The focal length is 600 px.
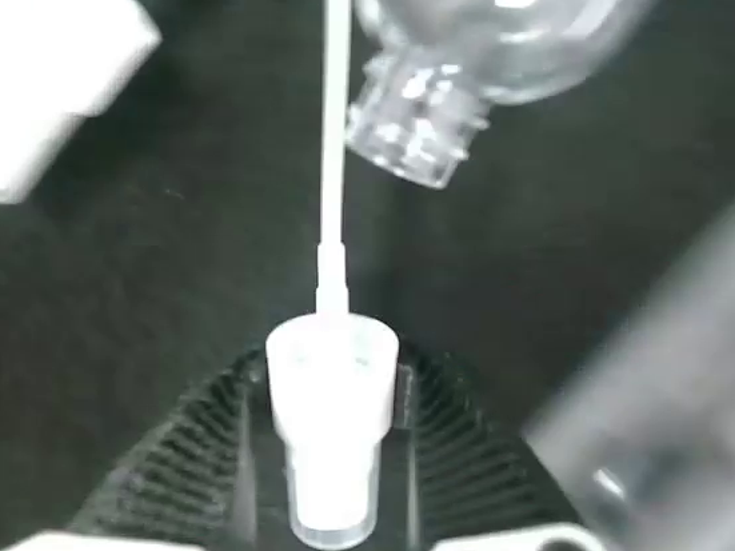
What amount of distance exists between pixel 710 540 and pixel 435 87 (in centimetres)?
11.7

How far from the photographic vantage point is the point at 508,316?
11.9cm

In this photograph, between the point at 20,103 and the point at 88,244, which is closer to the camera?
the point at 20,103

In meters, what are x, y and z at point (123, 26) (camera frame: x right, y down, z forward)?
(-0.039, -0.040, 0.097)

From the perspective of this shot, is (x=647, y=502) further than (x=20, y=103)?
Yes

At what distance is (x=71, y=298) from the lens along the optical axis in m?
0.12

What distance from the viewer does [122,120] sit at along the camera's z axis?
0.368ft

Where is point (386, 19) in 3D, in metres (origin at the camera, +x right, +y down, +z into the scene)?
(0.003, -0.036, 0.085)

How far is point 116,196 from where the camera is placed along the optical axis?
0.383 feet

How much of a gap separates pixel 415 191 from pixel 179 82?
4.7 centimetres

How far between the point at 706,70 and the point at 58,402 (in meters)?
0.14

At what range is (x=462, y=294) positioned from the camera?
0.388 ft

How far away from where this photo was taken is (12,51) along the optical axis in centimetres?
9.4

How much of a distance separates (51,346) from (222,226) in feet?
0.15

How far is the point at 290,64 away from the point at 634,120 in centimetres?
6.1

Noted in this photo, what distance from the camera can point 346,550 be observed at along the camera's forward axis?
13.9cm

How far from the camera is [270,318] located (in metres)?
0.12

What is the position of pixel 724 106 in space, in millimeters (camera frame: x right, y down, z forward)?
(62, -29, 105)

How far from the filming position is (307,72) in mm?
107

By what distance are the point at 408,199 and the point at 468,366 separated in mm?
36
